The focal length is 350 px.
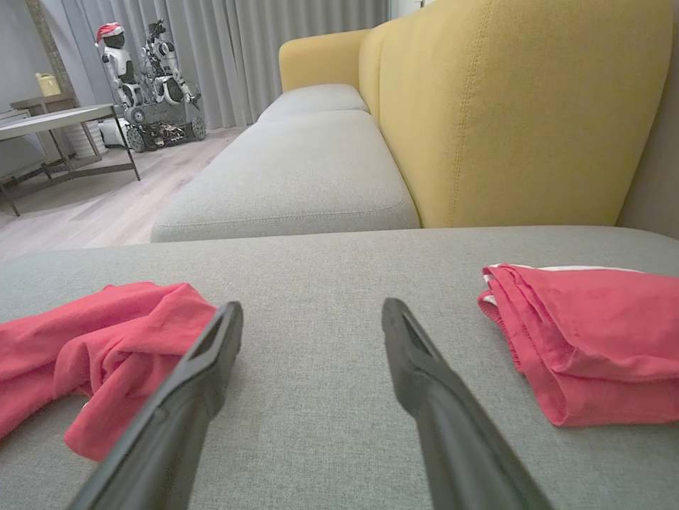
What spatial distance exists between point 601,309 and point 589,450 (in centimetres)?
9.2

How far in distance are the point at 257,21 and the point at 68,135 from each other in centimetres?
195.9

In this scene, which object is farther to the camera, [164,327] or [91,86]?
[91,86]

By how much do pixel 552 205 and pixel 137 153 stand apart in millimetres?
3316

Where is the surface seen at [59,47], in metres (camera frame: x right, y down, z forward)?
(-2.467, -1.845, 2.908)

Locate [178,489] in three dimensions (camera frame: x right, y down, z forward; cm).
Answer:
(-2.9, 4.3, 5.7)

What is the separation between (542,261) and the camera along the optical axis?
40.3 cm

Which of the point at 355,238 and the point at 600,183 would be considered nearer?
the point at 355,238

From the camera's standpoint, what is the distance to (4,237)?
5.171 ft

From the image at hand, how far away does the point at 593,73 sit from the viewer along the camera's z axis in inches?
19.96

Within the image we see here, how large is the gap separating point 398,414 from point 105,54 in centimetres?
404.7

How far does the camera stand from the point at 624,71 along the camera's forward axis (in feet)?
1.66

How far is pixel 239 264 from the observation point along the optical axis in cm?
42.9

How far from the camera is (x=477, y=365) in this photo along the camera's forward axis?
0.27 m

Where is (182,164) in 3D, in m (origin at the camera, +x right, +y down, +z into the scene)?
(-1.149, -0.659, 2.496)

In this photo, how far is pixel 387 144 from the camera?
3.897 ft

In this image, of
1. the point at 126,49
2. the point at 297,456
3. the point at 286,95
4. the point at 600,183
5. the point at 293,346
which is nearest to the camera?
the point at 297,456

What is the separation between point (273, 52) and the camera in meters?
3.41

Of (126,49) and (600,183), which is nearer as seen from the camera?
(600,183)

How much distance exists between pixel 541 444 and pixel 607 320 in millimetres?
93

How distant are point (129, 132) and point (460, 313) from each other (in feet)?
11.69

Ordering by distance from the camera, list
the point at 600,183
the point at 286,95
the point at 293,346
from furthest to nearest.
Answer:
the point at 286,95 → the point at 600,183 → the point at 293,346

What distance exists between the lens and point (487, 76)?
52.2cm
